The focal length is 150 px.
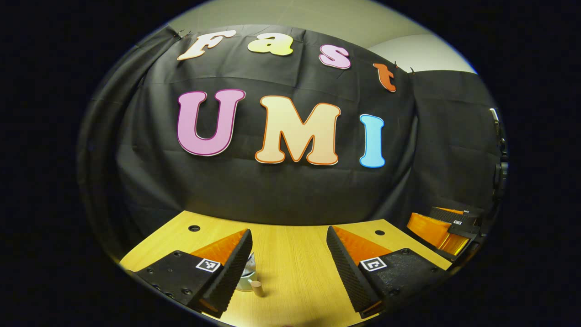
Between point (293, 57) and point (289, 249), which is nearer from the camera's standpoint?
point (289, 249)

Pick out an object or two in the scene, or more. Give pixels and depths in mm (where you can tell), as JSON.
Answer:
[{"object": "pale cup", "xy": [247, 281]}, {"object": "yellow desktop", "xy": [295, 259], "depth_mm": 390}]

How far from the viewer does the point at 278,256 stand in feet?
1.291

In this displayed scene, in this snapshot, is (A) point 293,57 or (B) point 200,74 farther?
(A) point 293,57

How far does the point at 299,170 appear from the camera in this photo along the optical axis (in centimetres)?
59.2

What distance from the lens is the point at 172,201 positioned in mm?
517

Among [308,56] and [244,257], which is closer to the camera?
[244,257]

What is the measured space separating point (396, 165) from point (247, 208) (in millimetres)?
831

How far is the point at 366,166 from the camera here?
639mm

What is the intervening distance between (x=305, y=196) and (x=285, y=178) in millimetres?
130

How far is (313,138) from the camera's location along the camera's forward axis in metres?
0.577

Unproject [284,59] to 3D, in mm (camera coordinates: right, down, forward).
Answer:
(-30, -563, 528)

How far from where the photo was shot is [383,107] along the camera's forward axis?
617mm

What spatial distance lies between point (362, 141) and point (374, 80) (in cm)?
44.4

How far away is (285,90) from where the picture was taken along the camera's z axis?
539 mm

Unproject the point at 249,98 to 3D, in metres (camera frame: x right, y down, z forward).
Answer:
(-0.162, -0.293, 0.509)

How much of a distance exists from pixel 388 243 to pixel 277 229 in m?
0.517

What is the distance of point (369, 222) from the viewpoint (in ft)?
2.206
